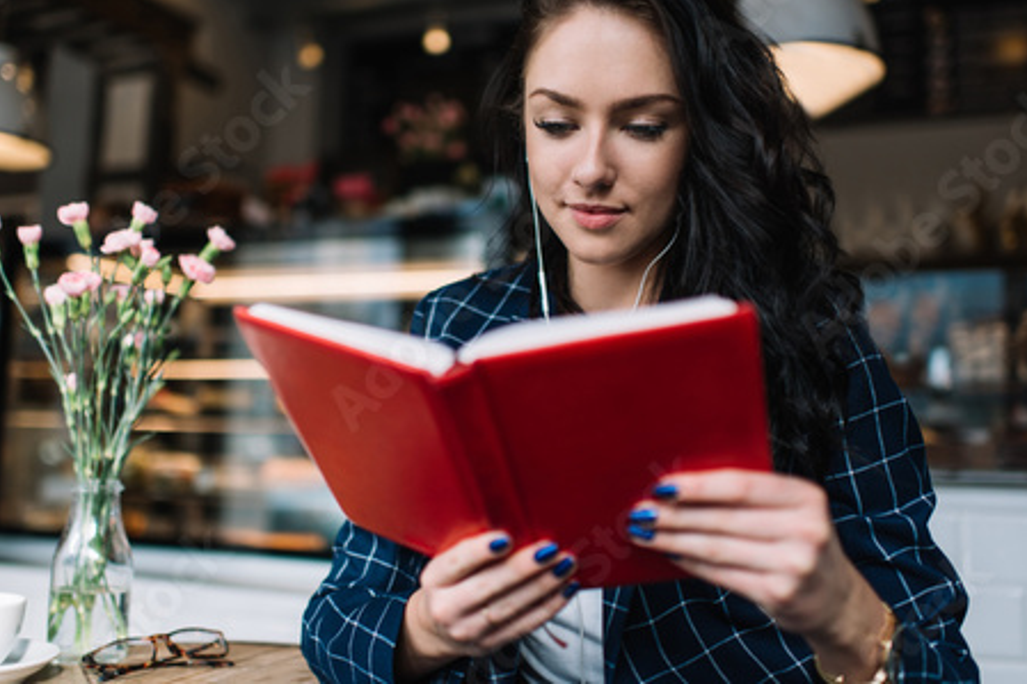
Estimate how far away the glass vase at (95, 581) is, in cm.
130.0
